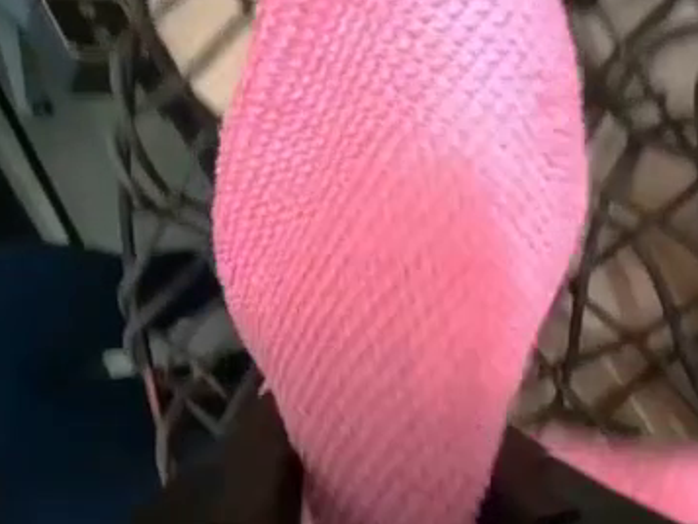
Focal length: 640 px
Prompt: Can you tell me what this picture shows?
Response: A close-up of a textured pink piece of fabric hangs in front of a mesh of dark, criss-crossing strands, with a dark blue area at the lower left.

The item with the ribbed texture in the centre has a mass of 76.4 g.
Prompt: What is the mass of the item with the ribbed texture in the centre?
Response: Its mass is 76.4 g.

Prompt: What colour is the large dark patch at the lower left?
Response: It is dark blue.

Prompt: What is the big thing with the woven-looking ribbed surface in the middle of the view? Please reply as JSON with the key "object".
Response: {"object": "piece of knitted or woven fabric"}

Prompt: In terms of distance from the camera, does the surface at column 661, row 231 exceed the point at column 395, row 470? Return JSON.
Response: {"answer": true}

